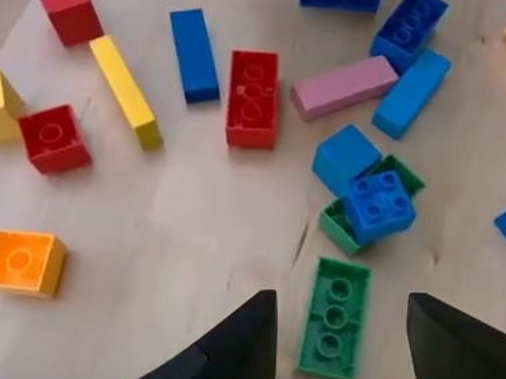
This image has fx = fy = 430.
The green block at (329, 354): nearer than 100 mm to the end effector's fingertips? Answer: No.
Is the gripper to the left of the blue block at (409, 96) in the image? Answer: Yes.
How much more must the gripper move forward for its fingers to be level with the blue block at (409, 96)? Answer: 0.224 m forward.
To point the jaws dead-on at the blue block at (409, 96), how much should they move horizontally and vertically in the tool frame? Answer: 0.072 m right, 0.044 m up.
